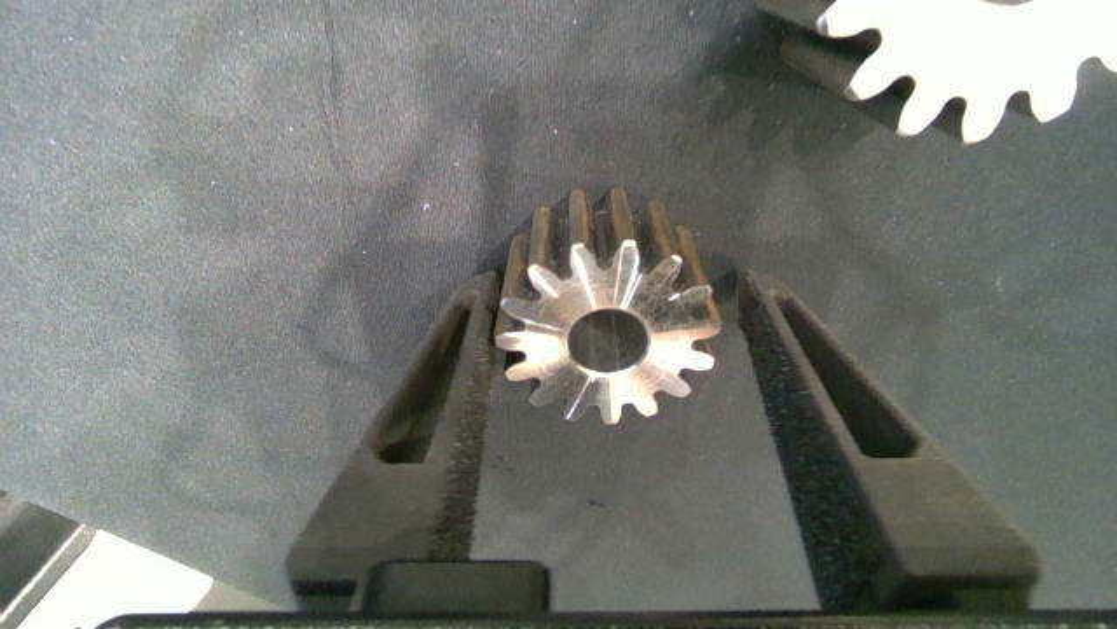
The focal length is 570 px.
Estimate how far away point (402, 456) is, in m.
0.080
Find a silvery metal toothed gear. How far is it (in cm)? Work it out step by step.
Position in the image: (606, 315)
Opposite edges: (503, 286), (719, 326)
Span in the image = √((719 - 503)² + (326 - 286)²) = 220 px
True span ≈ 4.0 cm
Depth = focal length · true span / span in the image = 570 · 4.0 / 220 = 10.4 cm
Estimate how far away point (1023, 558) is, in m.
0.063
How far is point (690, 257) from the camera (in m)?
0.106
